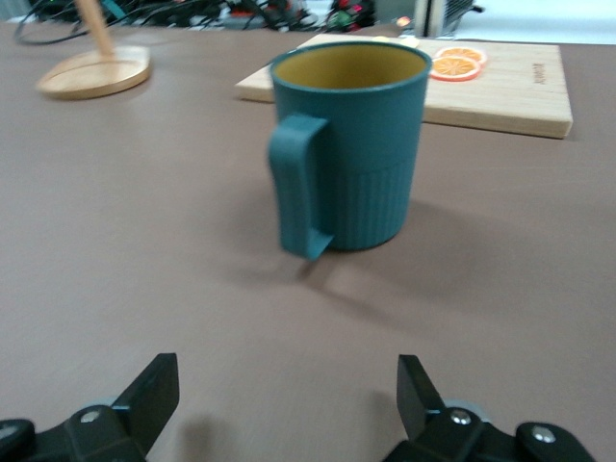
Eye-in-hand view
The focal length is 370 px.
[request] Give me the in-plane correction for aiming the gripper at the cup. In m, please. Tell me briefly.
[reply] 0.029 meters to the right and 0.103 meters up, roughly.
[request] Guess how far the cup is from the lens. In m, please. Tell me briefly.
[reply] Estimated at 0.175 meters.
